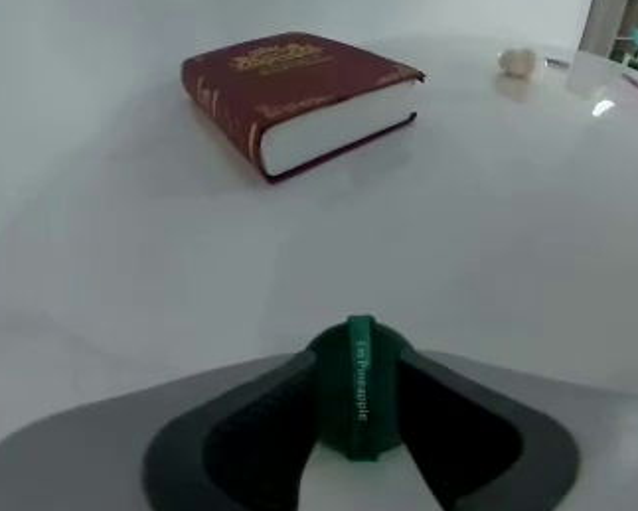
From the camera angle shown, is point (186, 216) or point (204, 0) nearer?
point (186, 216)

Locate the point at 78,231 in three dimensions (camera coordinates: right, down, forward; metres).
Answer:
(-0.185, -0.012, 0.200)

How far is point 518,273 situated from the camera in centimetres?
14.7

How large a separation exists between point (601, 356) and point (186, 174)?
0.298 metres

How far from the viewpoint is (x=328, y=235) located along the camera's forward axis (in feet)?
0.581

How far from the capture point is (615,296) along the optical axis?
128 mm

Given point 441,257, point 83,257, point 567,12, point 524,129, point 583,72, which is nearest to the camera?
point 441,257

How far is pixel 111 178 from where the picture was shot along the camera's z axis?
0.237m

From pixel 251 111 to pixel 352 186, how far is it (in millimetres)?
86

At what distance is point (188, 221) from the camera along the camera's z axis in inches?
7.65

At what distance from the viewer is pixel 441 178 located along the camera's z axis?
0.199m

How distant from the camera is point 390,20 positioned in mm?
406

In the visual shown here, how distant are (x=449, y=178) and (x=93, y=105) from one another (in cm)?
41.6

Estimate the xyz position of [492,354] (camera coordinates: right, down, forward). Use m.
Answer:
(0.080, 0.049, 0.126)

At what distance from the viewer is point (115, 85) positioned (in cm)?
30.2

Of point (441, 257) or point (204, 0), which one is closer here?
point (441, 257)

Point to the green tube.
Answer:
(356, 391)

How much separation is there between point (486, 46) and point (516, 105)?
276 millimetres
